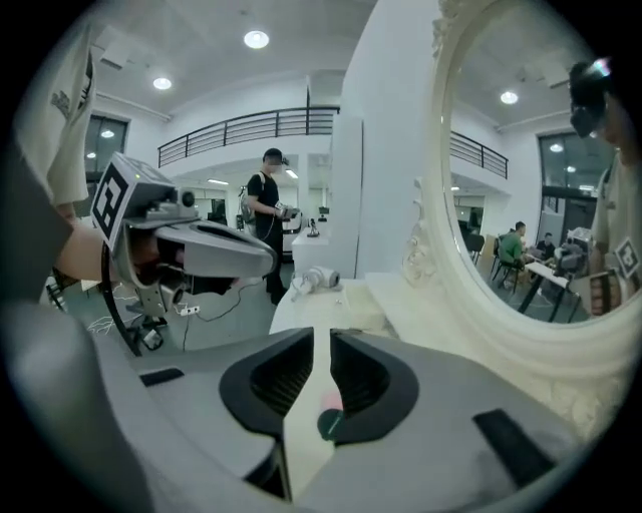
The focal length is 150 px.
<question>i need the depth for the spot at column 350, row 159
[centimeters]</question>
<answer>111.7</answer>
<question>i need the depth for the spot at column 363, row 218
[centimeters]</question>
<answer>114.2</answer>
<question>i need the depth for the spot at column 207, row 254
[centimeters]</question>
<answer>10.3</answer>
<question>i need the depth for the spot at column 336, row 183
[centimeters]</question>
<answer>119.0</answer>
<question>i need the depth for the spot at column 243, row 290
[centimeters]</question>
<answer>200.2</answer>
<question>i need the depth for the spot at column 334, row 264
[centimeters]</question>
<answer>141.4</answer>
